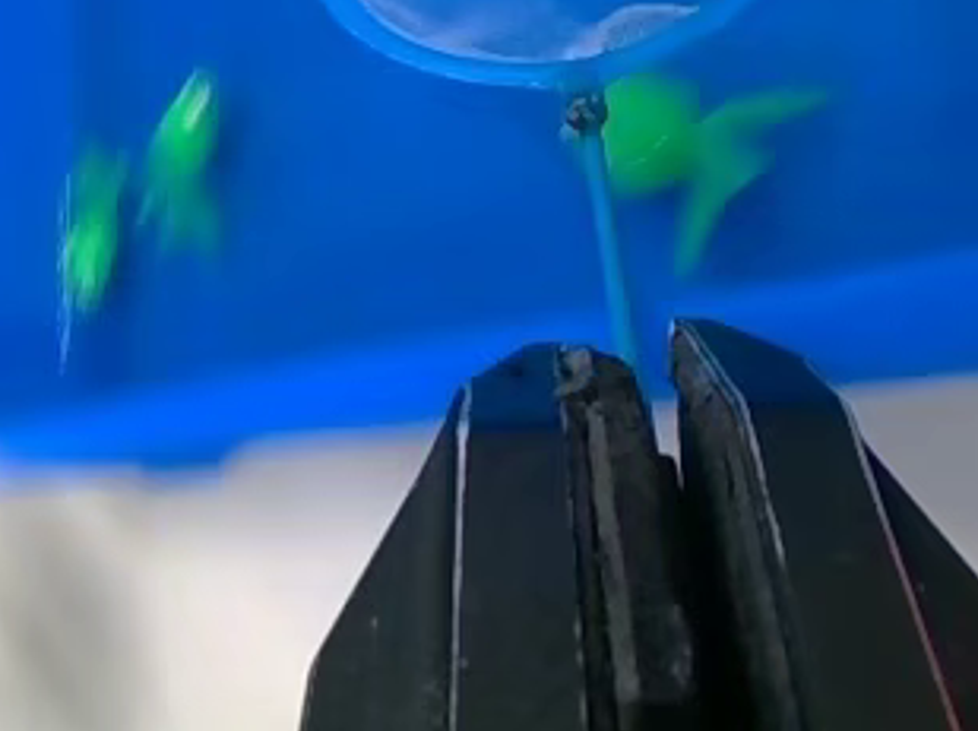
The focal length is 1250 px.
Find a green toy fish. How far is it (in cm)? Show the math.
Pixel: (181, 153)
Edges: (178, 239), (183, 87)
Span in the image = √((183 - 178)² + (239 - 87)²) = 152 px
True span ≈ 3.6 cm
Depth = focal length × true span / span in the image = 1250 × 3.6 / 152 = 29.6 cm
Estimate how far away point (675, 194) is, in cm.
18.5
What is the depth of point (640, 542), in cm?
6.8
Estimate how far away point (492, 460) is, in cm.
7.2
